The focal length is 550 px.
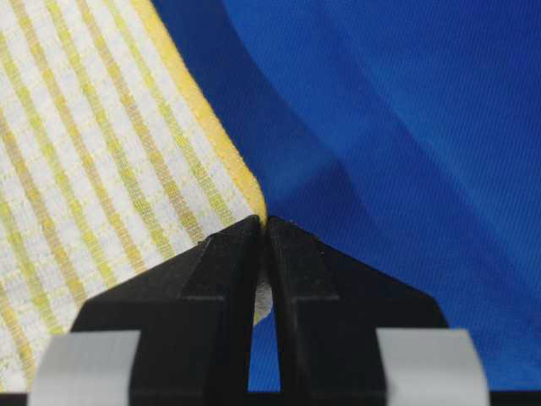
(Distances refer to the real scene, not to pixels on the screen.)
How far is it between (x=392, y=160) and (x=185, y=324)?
0.508 feet

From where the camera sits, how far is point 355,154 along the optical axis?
0.219 meters

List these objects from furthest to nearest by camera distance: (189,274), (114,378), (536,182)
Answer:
(536,182) → (189,274) → (114,378)

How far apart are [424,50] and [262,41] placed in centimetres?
6.8

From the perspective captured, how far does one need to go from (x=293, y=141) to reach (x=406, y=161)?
0.149 feet

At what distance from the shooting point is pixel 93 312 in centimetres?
8.4

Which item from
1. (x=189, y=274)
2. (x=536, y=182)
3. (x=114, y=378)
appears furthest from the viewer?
(x=536, y=182)

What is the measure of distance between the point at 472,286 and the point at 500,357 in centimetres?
2.7

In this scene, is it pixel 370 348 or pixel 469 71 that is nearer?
pixel 370 348

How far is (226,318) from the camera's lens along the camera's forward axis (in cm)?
8.9

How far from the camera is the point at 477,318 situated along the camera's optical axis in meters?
0.203

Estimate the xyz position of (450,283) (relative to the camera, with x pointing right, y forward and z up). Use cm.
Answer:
(6.9, 20.6, -2.7)

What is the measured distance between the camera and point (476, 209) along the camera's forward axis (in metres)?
0.212

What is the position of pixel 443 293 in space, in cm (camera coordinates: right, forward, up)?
(6.6, 20.6, -3.1)

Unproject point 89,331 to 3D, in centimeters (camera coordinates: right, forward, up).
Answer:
(-2.6, 7.9, -1.7)

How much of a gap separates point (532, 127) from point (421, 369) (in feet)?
0.570

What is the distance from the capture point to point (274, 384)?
0.201 meters

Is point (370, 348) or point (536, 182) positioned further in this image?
point (536, 182)

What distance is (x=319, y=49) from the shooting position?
0.753ft

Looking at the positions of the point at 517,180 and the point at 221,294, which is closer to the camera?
the point at 221,294

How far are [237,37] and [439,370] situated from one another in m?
0.186

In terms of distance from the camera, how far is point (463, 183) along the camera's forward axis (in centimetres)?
21.5

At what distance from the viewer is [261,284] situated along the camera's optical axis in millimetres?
152
